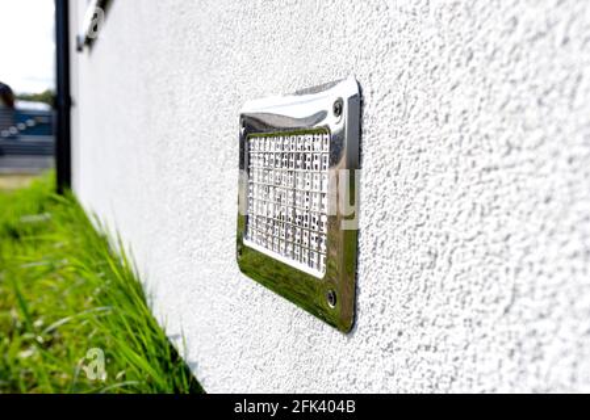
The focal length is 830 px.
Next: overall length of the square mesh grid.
11.0 centimetres

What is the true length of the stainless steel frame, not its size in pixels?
16.7 centimetres

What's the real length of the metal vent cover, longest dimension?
17.2 centimetres

